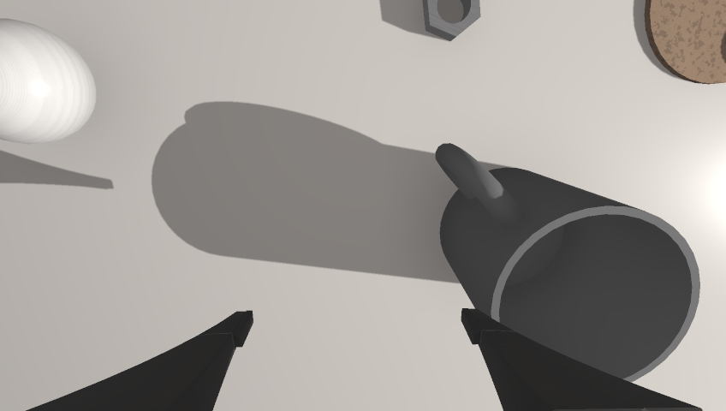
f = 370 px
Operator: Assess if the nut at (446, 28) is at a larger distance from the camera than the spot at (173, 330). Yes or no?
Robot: No.
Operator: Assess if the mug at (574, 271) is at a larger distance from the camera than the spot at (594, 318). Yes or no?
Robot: Yes.
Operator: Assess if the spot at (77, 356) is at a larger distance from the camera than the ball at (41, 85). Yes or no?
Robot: Yes.
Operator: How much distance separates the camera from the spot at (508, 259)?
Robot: That's 134mm.
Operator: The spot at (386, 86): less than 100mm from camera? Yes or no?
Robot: No.
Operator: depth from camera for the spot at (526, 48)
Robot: Close to 203mm.
